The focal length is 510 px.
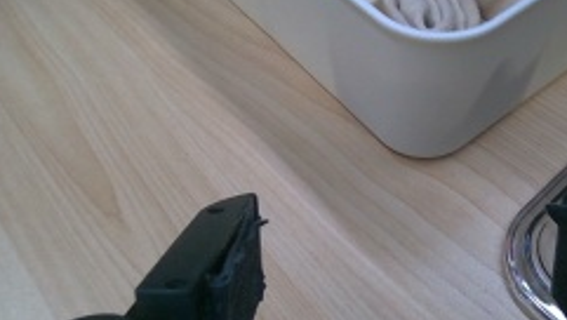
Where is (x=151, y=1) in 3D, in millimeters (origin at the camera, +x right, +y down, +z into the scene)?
(-72, -89, 308)

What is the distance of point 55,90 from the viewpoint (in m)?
0.276

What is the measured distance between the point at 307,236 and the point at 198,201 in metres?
0.050

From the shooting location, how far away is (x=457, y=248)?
0.635 feet

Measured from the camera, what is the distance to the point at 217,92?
26.0 centimetres

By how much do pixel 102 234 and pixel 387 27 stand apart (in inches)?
5.61

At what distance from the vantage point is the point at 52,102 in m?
0.272

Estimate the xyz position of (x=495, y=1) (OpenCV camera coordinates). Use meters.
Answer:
(0.085, -0.064, 0.199)

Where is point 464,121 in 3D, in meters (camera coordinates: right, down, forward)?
(0.072, -0.016, 0.197)

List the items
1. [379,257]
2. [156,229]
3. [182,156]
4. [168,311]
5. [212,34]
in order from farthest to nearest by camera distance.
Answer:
[212,34] → [182,156] → [156,229] → [379,257] → [168,311]

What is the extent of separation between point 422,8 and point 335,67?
0.045 meters

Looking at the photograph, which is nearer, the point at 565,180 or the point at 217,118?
the point at 565,180

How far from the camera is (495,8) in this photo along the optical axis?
201 millimetres

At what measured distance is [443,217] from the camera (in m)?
0.202

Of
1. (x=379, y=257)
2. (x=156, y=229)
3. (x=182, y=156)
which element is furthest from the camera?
(x=182, y=156)

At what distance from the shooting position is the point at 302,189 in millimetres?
221

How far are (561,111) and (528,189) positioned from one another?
1.88 inches

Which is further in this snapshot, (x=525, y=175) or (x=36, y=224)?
(x=36, y=224)

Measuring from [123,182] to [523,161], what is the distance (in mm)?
175

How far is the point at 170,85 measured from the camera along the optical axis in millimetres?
267

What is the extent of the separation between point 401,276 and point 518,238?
5.0 centimetres

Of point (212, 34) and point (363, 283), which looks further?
point (212, 34)

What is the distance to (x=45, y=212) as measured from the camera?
0.233 metres
